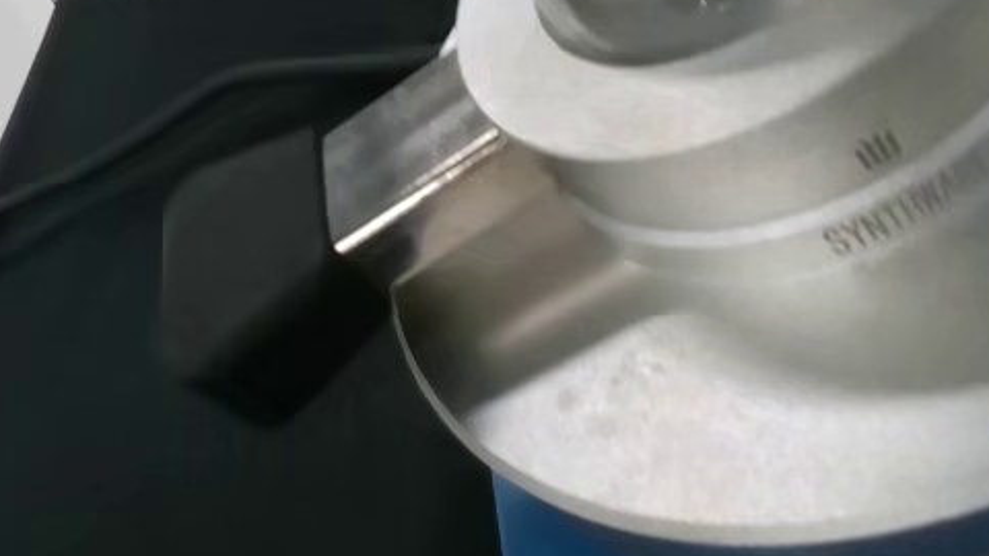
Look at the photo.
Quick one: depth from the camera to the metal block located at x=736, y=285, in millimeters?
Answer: 155 mm
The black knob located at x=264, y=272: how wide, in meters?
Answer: 0.029 m
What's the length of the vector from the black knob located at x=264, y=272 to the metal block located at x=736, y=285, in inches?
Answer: 2.6 in
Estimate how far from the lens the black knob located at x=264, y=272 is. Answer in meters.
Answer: 0.177 m
